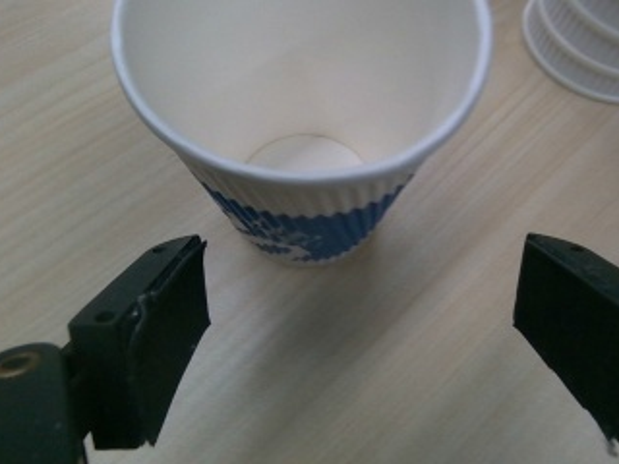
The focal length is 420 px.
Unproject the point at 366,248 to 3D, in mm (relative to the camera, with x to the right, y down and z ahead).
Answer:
(23, 6, 166)

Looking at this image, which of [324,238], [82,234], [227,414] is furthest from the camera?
[82,234]

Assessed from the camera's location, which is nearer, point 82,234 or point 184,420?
point 184,420

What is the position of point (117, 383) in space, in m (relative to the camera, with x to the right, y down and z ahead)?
(-0.031, 0.024, 0.068)

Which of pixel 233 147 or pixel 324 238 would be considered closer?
pixel 324 238

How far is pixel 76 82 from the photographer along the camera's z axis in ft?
0.627

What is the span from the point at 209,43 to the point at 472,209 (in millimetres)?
118

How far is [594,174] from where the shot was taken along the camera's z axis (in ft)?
0.584

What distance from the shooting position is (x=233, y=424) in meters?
0.143

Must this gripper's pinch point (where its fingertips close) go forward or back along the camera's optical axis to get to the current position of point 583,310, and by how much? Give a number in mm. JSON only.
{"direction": "back", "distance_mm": 50}

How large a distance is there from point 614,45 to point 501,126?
0.052 meters

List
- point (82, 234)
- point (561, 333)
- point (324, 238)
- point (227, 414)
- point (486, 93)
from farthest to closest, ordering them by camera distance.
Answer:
point (486, 93)
point (82, 234)
point (227, 414)
point (324, 238)
point (561, 333)

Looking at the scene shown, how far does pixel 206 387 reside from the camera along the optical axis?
0.147 meters

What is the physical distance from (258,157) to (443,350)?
4.15 inches

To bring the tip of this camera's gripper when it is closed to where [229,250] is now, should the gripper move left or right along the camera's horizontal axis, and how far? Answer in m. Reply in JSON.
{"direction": "left", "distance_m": 0.044}

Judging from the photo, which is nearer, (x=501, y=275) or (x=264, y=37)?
(x=264, y=37)

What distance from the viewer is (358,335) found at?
0.504 ft

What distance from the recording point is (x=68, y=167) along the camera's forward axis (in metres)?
0.176

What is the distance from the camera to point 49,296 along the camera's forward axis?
0.157 metres

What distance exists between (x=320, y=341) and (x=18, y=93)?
0.171 m

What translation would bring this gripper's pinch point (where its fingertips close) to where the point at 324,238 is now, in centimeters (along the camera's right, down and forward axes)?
(-0.9, -0.6, 1.1)

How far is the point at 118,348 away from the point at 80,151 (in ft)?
0.463

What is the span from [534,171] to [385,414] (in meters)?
0.120

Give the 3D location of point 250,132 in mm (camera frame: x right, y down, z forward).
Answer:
(-23, -39, 166)

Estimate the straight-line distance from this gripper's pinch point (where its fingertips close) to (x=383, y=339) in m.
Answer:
0.053

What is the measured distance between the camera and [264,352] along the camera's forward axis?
0.151 metres

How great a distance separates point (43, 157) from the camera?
17.8cm
